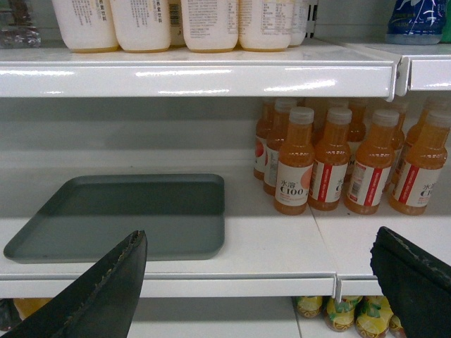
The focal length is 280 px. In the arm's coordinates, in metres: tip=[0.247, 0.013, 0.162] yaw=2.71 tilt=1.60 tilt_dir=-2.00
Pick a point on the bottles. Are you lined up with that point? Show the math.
Bottles: at (338, 162)
Spot straight below the gripper: below the picture
Gap right in the picture ≈ 0.173 m
Gap up in the picture ≈ 0.373 m
Picture right, in the arm's axes = (cos(yaw), sin(yaw)) = (cos(2.71), sin(2.71)) = (-0.908, 0.418)
Picture up, in the arm's axes = (-sin(yaw), cos(yaw)) = (-0.418, -0.908)
Move = gap right * picture right + gap up * picture up = 0.173 * (-0.908, 0.418) + 0.373 * (-0.418, -0.908) = (-0.313, -0.266) m
Target = tip + move = (0.247, 0.013) + (-0.313, -0.266) = (-0.066, -0.253) m
Distance to move = sqrt((-0.313)^2 + (-0.266)^2) = 0.411 m
Lined up (within 0.02 m)? 0.411 >= 0.02, so no
